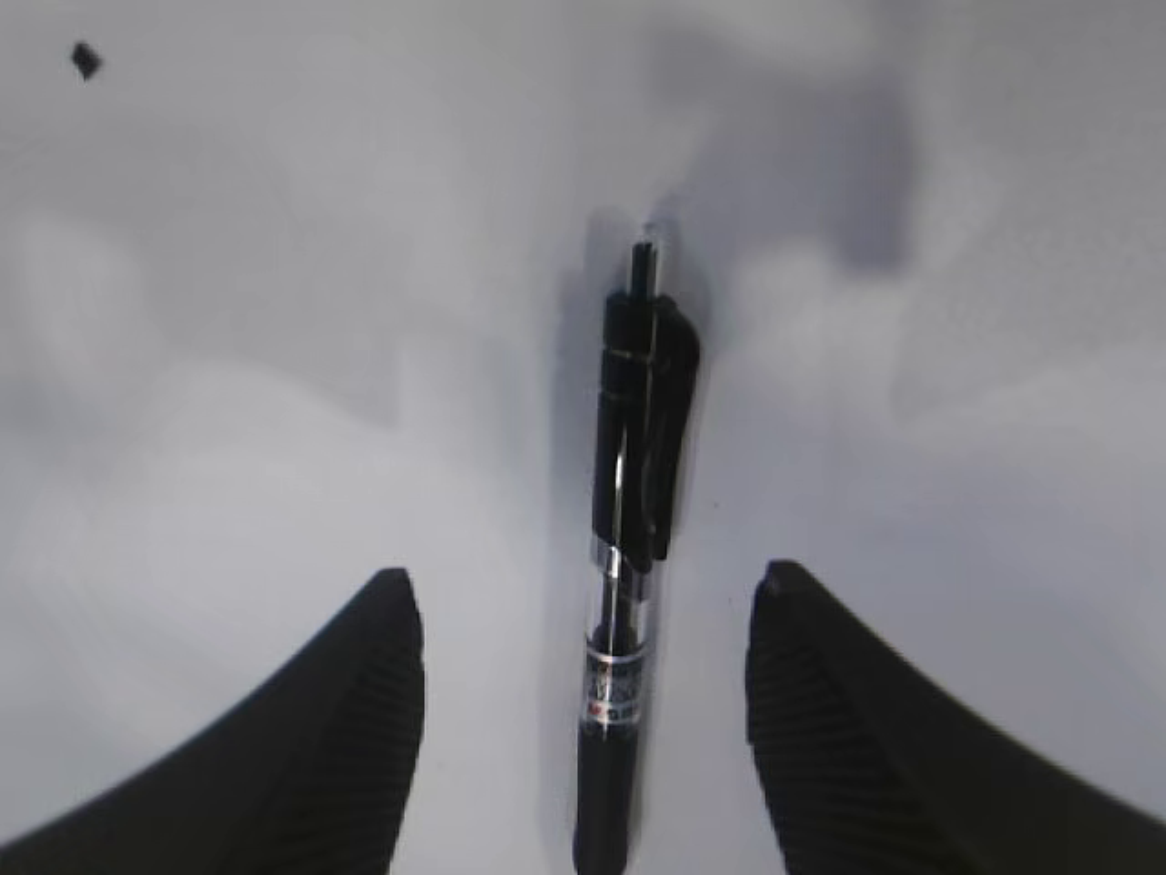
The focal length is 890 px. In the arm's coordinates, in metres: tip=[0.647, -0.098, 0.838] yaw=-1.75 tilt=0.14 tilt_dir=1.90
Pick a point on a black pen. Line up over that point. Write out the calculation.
Black pen: at (627, 549)
Going straight down, the gripper lands at: (599, 460)
Offset right in the picture ≈ 0.006 m
Offset up in the picture ≈ -0.016 m
Picture right, in the arm's axes = (cos(yaw), sin(yaw)) = (cos(-1.75), sin(-1.75)) = (-0.178, -0.984)
Picture up, in the arm's axes = (-sin(yaw), cos(yaw)) = (0.984, -0.178)
Move = offset right × picture right + offset up × picture up = 0.006 × (-0.178, -0.984) + (-0.016) × (0.984, -0.178) = (-0.017, -0.003) m
Goal = tip + move = (0.647, -0.098) + (-0.017, -0.003) = (0.630, -0.101) m
Length of the move = √((-0.017)² + (-0.003)²) = 0.017 m
Lined up before the move (within 0.02 m)? 0.017 < 0.02, so yes
